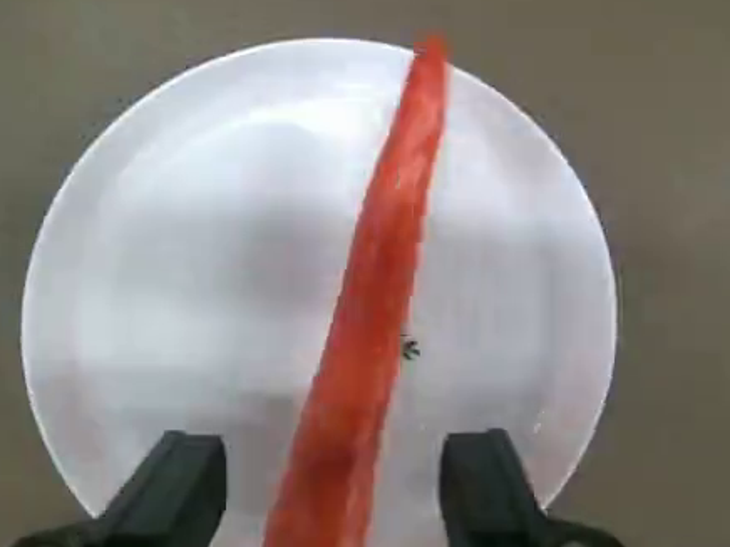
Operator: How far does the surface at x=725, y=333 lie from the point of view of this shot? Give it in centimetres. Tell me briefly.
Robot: 23.3 centimetres.
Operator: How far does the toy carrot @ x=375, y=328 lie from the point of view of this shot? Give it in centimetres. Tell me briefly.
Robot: 20.5 centimetres.
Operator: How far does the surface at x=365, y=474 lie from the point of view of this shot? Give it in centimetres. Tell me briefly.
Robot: 20.8 centimetres.
